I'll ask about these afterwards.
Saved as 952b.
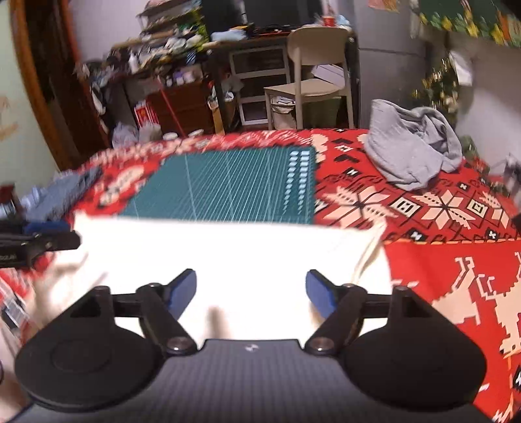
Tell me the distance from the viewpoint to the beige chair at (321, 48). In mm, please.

Looks like 848 millimeters.

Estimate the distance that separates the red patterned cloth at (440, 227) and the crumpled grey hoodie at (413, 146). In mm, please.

They're about 158 millimeters apart.

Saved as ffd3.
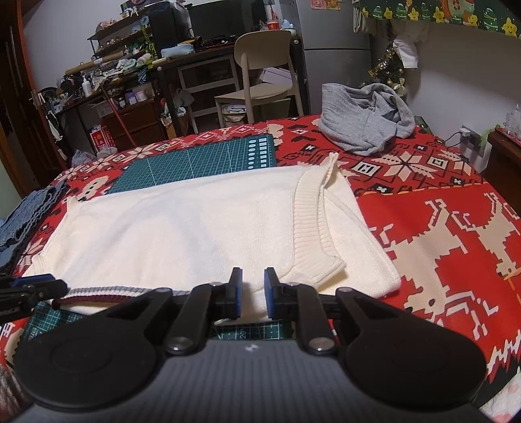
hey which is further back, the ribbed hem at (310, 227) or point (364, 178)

point (364, 178)

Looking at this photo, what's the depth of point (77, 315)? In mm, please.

Estimated at 176 millimeters.

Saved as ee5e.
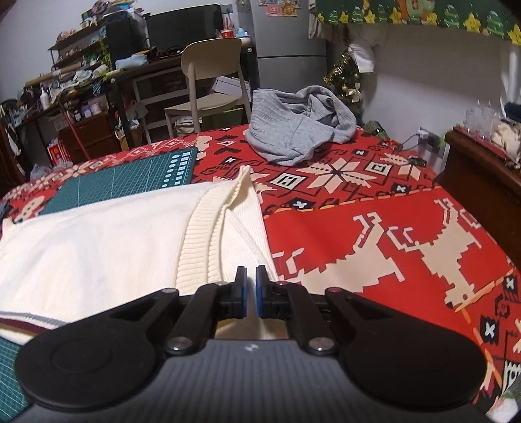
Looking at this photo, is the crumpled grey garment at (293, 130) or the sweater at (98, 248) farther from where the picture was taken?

The crumpled grey garment, it's more distant.

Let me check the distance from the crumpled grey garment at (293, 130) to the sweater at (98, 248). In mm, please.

Roughly 305 millimeters.

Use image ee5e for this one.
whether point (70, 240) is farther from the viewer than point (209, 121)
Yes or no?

no

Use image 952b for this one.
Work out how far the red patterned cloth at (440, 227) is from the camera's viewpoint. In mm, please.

222 millimeters or so.

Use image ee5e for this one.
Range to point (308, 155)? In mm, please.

299 millimeters.

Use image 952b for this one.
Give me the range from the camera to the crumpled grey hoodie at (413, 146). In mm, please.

312 millimeters, roughly.

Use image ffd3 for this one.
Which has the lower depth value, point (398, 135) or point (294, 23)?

Should be point (398, 135).

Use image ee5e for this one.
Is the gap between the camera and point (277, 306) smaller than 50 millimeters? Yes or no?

no

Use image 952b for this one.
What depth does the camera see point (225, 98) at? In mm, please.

The depth is 1614 millimeters.

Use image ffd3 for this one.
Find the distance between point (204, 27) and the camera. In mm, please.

I'd estimate 1514 millimeters.

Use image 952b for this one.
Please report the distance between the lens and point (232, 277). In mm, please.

About 217 millimeters.

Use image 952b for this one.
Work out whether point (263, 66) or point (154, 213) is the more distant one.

Point (263, 66) is farther.

